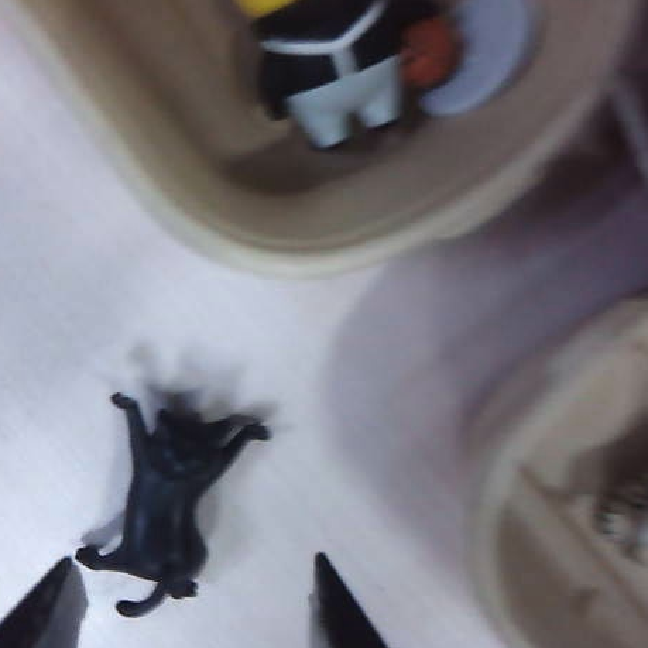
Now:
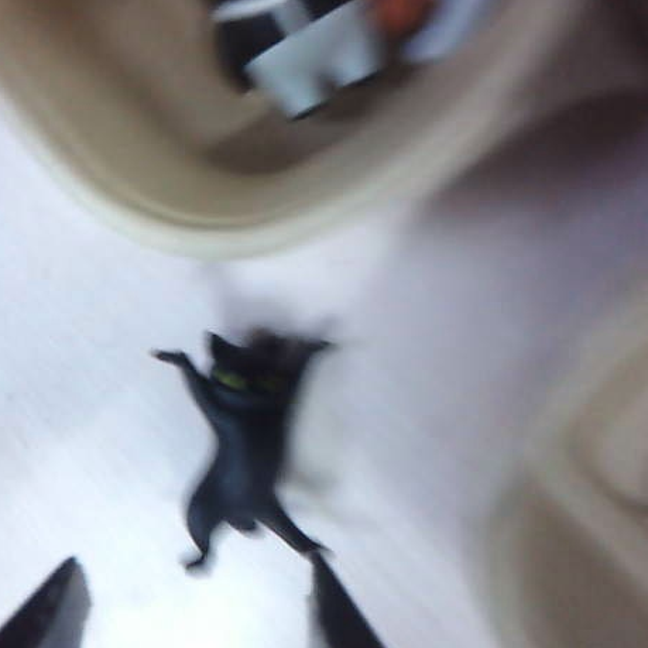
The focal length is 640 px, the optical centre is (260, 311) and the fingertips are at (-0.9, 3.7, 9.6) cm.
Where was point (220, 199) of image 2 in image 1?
[256, 218]
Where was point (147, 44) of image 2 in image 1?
[174, 55]
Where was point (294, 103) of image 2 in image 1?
[322, 137]
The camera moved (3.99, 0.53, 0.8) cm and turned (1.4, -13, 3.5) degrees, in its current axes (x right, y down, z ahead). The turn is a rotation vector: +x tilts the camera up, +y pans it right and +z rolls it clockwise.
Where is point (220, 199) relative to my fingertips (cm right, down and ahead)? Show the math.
In image 1: (256, 218)
Lens distortion: small
Corrected for the turn = (256, 218) rotated by (-1.4, 13, -3.5) degrees = (398, 228)
Disparity in x = 398 - 220 = 178 px
Pixels from centre = 398 - 260 = 138 px
Depth = (focal length · move right - pixels from centre · move ahead) / disparity = (640 · 3.99 - 138 · 0.8) / 178 = (2553.6 - 110.4) / 178 = 2443.2 / 178 = 13.7 cm
Right of the camera = (x - centre x) · depth / focal length = (220 - 260) · 13.7 / 640 = -0.9 cm
Down from the camera = (y - centre y) · depth / focal length = (199 - 311) · 13.7 / 640 = -2.4 cm
Offset = (right, down, depth) - fingertips = (-0.9, -2.4, 13.7) - (-0.9, 3.7, 9.6) = (0.0, -6.1, 4.1) cm
Between the fingers? no
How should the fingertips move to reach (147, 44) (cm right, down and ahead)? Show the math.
In image 1: (174, 55)
Lens distortion: small
Corrected for the turn = (174, 55) rotated by (-1.4, 13, -3.5) degrees = (305, 76)
Disparity in x = 305 - 147 = 158 px
Pixels from centre = 305 - 260 = 45 px
Depth = (focal length · move right - pixels from centre · move ahead) / disparity = (640 · 3.99 - 45 · 0.8) / 158 = (2553.6 - 36) / 158 = 2517.6 / 158 = 15.9 cm
Right of the camera = (x - centre x) · depth / focal length = (147 - 260) · 15.9 / 640 = -2.8 cm
Down from the camera = (y - centre y) · depth / focal length = (44 - 311) · 15.9 / 640 = -6.6 cm
Offset = (right, down, depth) - fingertips = (-2.8, -6.6, 15.9) - (-0.9, 3.7, 9.6) = (-1.9, -10.3, 6.3) cm
Between the fingers? no
